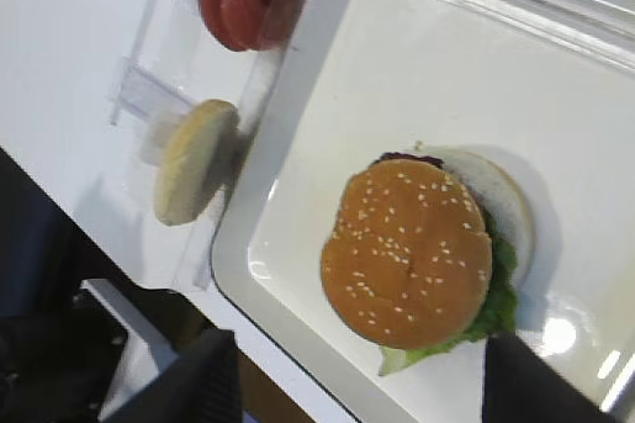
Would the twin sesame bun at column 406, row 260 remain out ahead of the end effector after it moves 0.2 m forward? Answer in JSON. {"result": false}
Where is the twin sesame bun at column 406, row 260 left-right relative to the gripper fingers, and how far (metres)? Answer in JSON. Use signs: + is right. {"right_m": 0.020}
